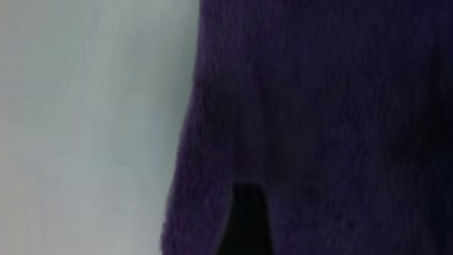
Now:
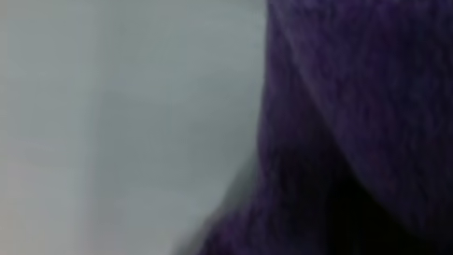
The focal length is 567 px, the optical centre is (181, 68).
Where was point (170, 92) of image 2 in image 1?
out of view
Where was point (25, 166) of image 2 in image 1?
out of view
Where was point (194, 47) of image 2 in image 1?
out of view
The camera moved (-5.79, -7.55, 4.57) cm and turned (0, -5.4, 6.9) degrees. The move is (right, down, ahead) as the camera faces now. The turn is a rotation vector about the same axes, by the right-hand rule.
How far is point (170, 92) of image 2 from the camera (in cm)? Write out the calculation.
In image 1: out of view, so can't triangulate
Depth by eye ≈ 11.6 cm
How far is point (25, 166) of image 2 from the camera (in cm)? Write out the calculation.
In image 1: out of view, so can't triangulate
Depth by eye ≈ 12.1 cm
